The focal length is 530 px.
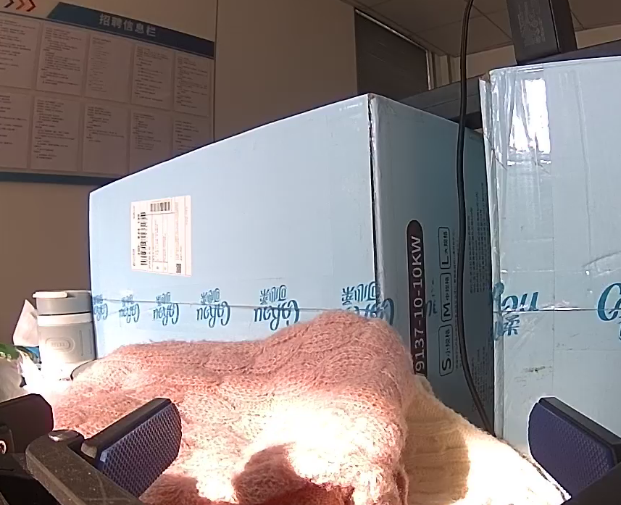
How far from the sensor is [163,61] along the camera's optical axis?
242.0 cm

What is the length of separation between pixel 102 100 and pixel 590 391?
2.318 metres

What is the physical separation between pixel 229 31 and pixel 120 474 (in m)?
2.924

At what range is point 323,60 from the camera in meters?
3.282

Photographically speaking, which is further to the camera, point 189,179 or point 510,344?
point 189,179

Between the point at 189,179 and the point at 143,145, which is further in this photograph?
the point at 143,145

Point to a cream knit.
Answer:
(464, 442)

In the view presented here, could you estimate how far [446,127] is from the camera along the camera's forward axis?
399 mm

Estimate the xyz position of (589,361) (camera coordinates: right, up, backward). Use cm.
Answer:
(15.2, -5.9, -26.4)

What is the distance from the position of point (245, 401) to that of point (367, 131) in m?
0.188

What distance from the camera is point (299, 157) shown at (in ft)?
1.282

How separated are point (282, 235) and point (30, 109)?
77.71 inches

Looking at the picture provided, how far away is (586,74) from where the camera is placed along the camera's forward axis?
10.49 inches

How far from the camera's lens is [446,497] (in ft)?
0.745

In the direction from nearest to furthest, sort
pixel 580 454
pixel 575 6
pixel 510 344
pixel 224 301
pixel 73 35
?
1. pixel 580 454
2. pixel 510 344
3. pixel 224 301
4. pixel 73 35
5. pixel 575 6

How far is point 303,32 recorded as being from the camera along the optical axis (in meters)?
3.147

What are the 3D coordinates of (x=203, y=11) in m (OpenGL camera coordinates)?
(-0.570, 1.257, -2.597)

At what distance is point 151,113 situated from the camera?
7.769 ft
